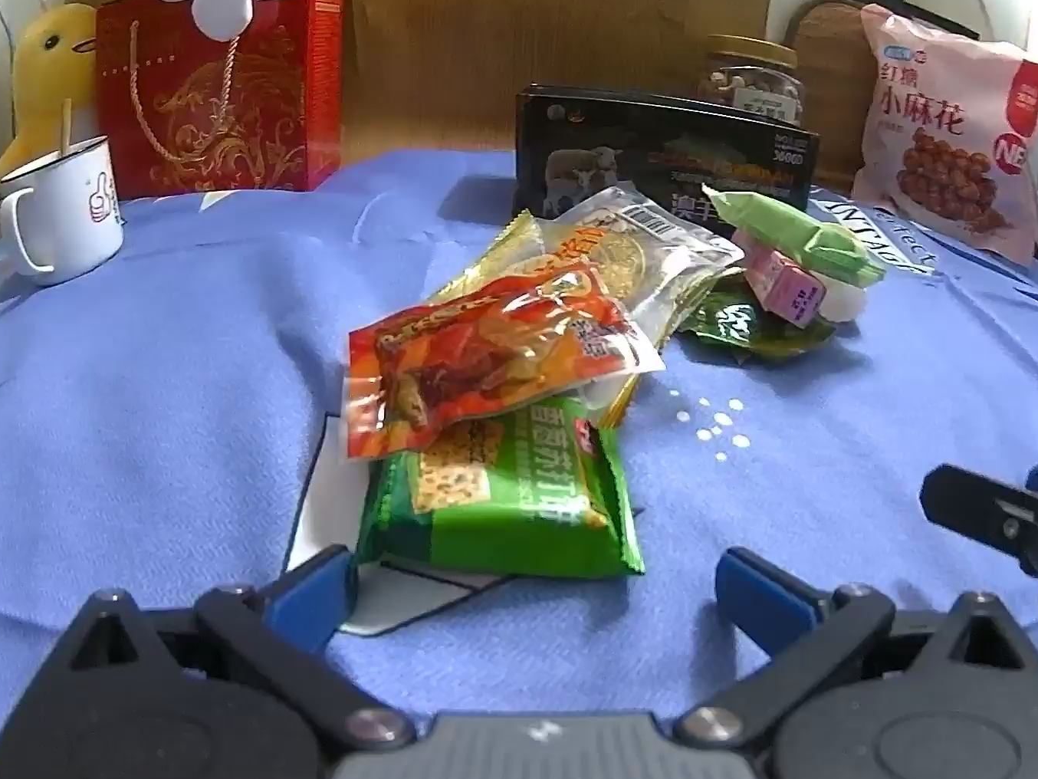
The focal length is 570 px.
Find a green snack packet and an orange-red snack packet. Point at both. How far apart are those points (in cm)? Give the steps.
Green snack packet: at (523, 491), depth ≈ 15.1 cm
Orange-red snack packet: at (514, 342), depth ≈ 16.8 cm
Gap in the image plane ≈ 4.2 cm
Depth gap = 16.8 − 15.1 = 1.7 cm
Total distance = √(gap in the image plane² + depth gap²) = √(4.2² + 1.7²) = 4.5 cm
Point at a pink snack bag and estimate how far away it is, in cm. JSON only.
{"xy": [957, 113], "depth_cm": 38.5}
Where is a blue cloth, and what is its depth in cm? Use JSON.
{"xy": [136, 415], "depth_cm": 18.6}
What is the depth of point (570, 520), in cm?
14.6
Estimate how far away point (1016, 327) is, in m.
0.299
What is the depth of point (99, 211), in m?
0.281
